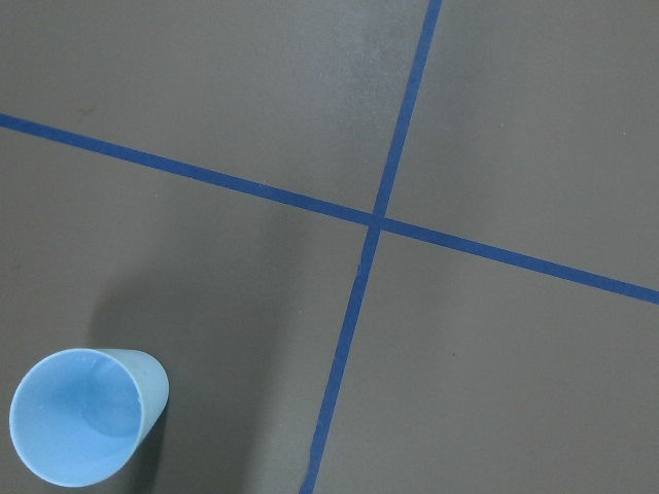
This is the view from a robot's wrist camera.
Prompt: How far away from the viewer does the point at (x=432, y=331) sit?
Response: around 14.6 inches

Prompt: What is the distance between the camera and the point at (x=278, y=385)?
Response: around 14.2 inches

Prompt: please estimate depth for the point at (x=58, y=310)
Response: around 14.2 inches

